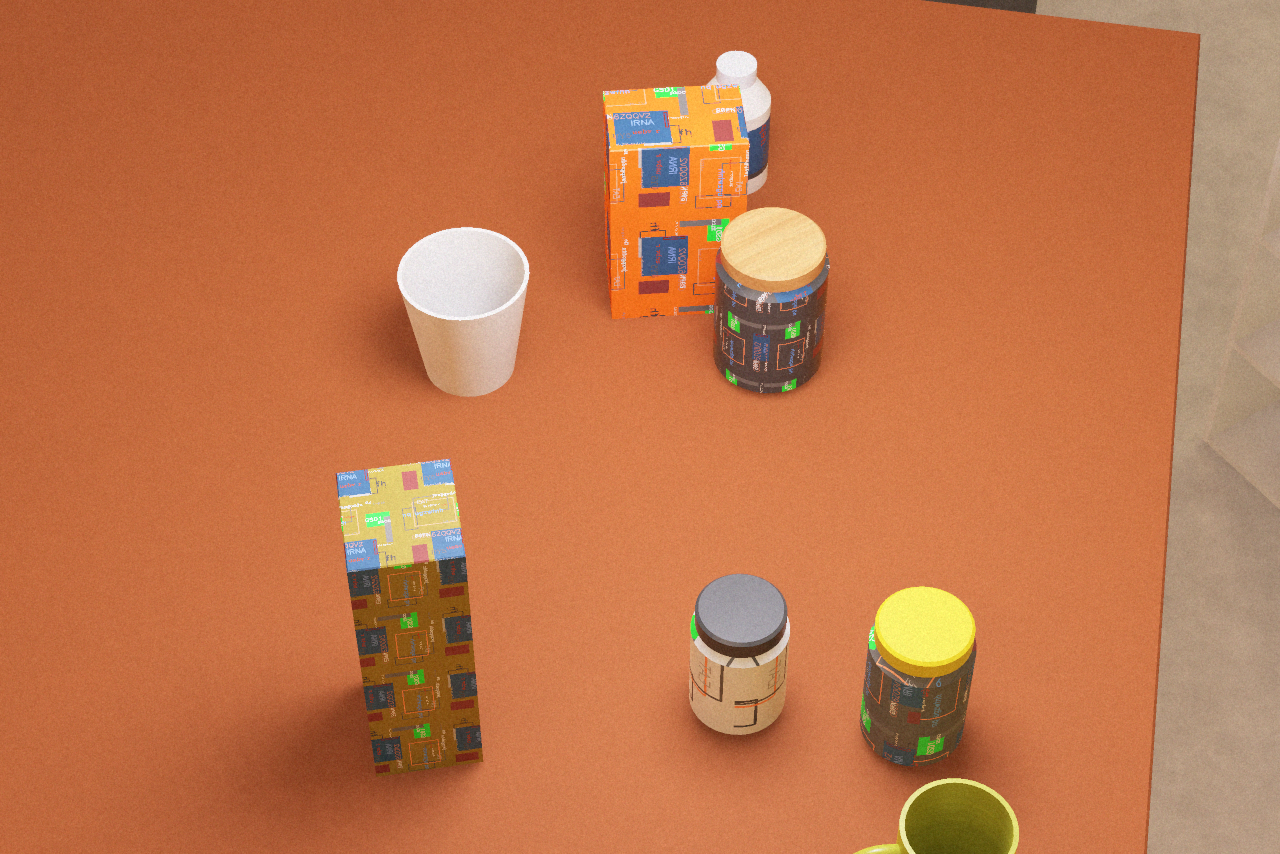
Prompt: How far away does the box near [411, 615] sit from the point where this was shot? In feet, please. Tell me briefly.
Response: Roughly 4.6 ft from the viewpoint.

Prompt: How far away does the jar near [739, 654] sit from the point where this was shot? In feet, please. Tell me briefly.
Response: Roughly 4.8 ft from the viewpoint.

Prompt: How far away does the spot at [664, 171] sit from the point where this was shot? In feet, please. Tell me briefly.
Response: Roughly 5.5 ft from the viewpoint.

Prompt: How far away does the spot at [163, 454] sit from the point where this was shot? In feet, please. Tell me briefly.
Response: Roughly 5.6 ft from the viewpoint.

